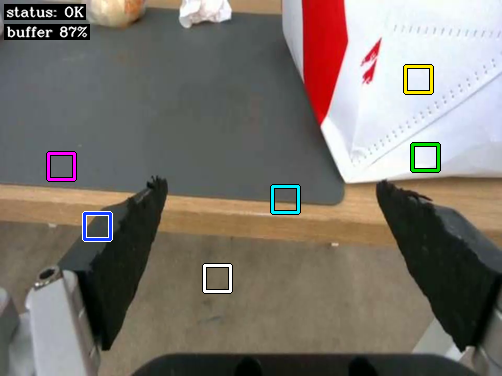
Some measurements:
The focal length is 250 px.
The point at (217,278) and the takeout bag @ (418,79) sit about 0.965 m from each other.
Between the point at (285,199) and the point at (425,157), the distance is 0.127 m.
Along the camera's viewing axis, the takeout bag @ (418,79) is 0.187 m out.
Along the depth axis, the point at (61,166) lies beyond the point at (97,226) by 0.148 m.
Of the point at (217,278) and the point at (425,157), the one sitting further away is the point at (217,278).
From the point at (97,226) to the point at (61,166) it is 0.195 m.
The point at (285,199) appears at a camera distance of 0.226 m.
